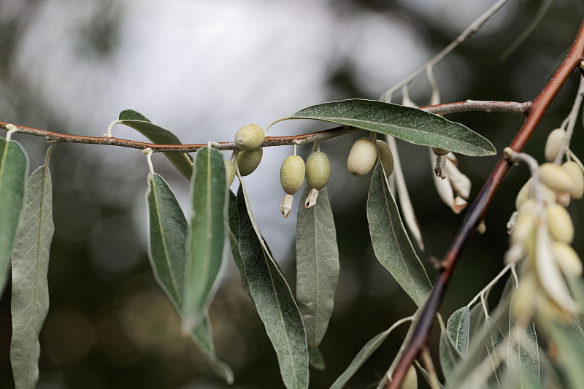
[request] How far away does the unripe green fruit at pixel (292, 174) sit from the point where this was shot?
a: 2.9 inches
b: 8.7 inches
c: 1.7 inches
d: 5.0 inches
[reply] b
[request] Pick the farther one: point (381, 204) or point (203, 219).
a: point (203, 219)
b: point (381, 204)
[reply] b
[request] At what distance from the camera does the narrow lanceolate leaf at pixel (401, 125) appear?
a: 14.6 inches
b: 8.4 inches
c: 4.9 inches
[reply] b
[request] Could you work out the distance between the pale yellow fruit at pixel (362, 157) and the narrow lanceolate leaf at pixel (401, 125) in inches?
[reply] 0.6 inches
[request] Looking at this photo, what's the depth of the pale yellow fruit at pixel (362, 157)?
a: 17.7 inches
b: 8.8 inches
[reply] b
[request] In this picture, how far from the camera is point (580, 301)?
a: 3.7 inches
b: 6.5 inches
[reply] b
